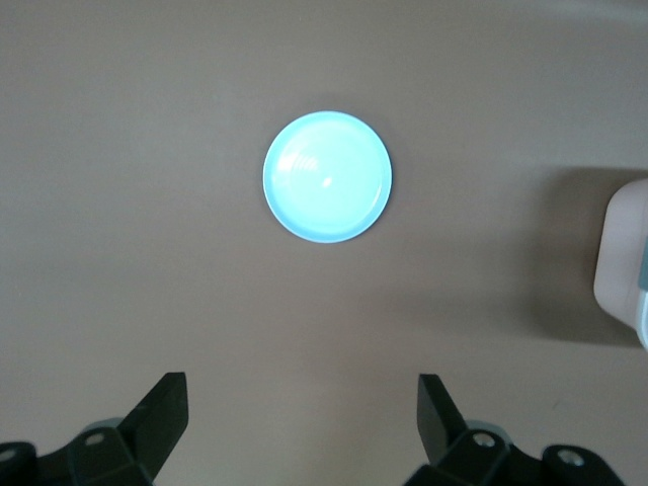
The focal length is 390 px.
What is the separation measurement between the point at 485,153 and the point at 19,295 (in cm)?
77.1

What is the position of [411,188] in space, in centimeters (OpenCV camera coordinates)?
(12.4, -8.6, 57.5)

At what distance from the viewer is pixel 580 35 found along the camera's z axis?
0.53 metres

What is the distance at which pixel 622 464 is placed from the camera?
2.000 ft

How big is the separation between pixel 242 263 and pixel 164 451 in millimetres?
487

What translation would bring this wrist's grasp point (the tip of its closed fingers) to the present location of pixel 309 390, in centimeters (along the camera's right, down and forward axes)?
(-1.8, 16.8, 46.6)

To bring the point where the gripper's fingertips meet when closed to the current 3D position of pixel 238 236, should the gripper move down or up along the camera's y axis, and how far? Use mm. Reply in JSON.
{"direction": "up", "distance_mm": 79}

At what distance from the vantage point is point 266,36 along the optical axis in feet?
1.84

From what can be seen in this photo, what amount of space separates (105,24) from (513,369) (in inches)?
31.62

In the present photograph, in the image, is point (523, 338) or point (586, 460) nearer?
point (586, 460)

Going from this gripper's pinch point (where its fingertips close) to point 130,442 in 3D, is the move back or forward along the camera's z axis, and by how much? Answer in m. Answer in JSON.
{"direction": "back", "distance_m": 0.052}

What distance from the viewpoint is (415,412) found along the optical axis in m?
0.62

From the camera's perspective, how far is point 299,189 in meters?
0.58

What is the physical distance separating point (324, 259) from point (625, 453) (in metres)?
0.56

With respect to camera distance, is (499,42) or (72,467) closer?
(72,467)

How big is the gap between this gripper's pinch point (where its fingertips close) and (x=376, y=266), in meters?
0.44

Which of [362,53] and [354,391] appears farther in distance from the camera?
[354,391]

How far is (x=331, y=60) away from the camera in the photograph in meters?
0.56

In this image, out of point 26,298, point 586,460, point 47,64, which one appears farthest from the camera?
point 26,298

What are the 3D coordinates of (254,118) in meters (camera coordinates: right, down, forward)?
(-0.107, -0.189, 0.577)

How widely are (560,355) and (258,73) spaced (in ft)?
2.03

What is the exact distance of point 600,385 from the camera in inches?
23.41

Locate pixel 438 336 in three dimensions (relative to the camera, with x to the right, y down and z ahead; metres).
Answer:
(0.172, 0.137, 0.603)

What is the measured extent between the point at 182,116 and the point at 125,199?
0.520ft

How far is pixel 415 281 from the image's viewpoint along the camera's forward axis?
59.3cm

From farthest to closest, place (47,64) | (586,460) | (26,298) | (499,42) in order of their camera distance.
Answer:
(26,298) → (47,64) → (499,42) → (586,460)

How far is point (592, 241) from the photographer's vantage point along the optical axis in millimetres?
566
